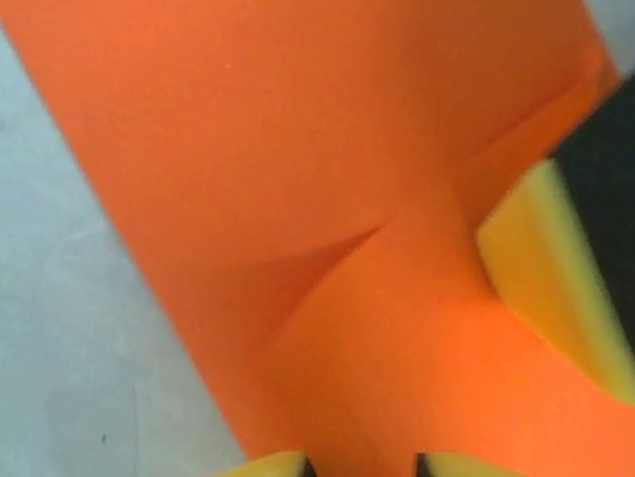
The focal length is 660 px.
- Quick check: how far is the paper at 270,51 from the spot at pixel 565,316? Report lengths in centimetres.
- The distance is about 6.5 centimetres.
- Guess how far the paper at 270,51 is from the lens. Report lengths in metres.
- 0.113 metres from the camera.
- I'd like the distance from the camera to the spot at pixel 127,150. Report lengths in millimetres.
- The spot at pixel 127,150 sits about 110 millimetres away.
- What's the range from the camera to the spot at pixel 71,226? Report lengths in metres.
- Roughly 0.109 metres from the viewpoint.
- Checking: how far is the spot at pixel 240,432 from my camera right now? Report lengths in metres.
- Approximately 0.112 metres.
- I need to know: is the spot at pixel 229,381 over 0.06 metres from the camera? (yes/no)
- yes
